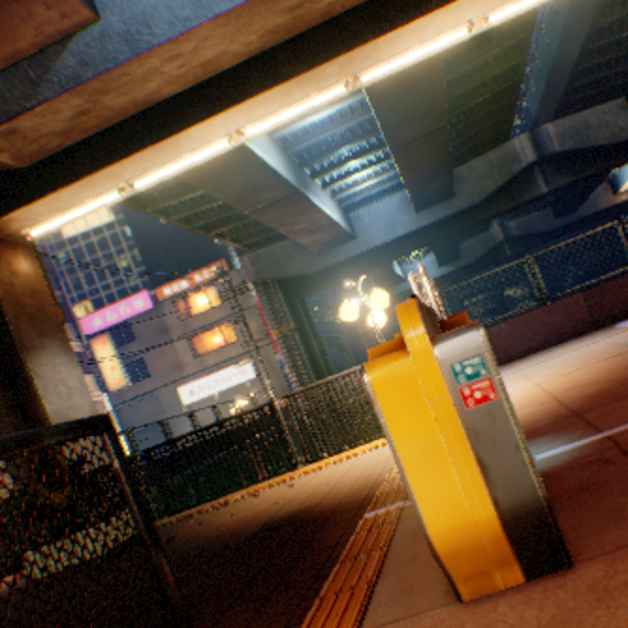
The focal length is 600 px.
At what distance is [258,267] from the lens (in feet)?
108

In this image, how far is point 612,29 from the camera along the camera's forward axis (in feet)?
71.8

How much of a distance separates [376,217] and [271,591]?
28836 mm

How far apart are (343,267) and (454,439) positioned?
31153mm

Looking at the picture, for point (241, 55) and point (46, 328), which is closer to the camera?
point (241, 55)

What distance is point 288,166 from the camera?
21119 millimetres

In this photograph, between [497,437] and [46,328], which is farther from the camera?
[46,328]

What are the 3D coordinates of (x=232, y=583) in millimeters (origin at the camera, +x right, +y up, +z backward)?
(-550, -1869, -4063)

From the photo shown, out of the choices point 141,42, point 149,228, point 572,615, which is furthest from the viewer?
point 149,228

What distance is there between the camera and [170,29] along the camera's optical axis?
1005 centimetres

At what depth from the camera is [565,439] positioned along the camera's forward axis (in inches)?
169

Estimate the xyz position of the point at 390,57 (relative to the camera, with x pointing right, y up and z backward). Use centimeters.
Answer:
(146, 460, -1142)

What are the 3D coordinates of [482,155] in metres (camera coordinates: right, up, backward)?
(8.51, 7.78, -30.14)

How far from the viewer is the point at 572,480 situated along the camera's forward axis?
10.7ft

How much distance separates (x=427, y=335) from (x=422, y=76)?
15439mm

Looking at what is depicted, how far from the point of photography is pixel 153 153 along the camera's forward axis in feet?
39.0

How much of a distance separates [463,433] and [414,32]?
1026 cm

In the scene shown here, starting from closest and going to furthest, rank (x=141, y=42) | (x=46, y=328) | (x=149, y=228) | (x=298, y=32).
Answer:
1. (x=141, y=42)
2. (x=298, y=32)
3. (x=46, y=328)
4. (x=149, y=228)

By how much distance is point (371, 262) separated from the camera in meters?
32.8

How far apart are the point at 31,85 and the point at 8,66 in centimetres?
55

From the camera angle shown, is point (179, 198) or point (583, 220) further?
point (583, 220)

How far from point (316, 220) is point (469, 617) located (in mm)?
24325

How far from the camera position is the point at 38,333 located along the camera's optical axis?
42.1ft
